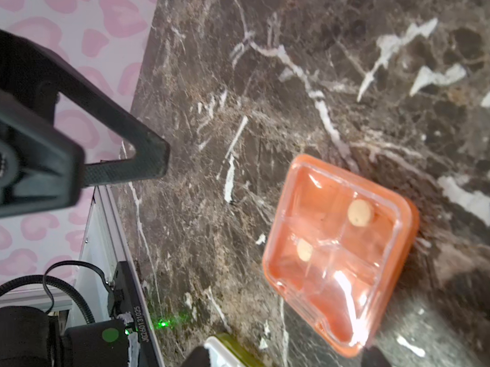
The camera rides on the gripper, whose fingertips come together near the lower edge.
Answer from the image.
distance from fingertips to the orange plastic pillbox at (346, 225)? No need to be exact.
0.06 metres
